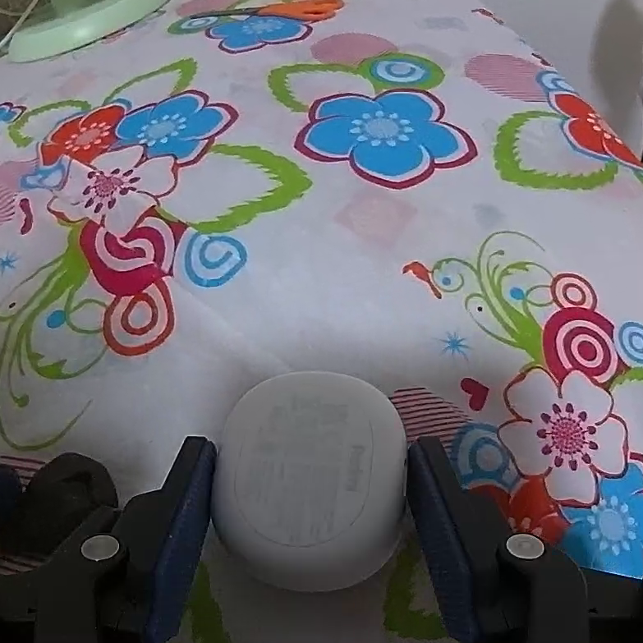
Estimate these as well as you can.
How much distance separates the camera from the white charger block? About 4.1 inches.
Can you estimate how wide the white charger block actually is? About 1.6 inches.
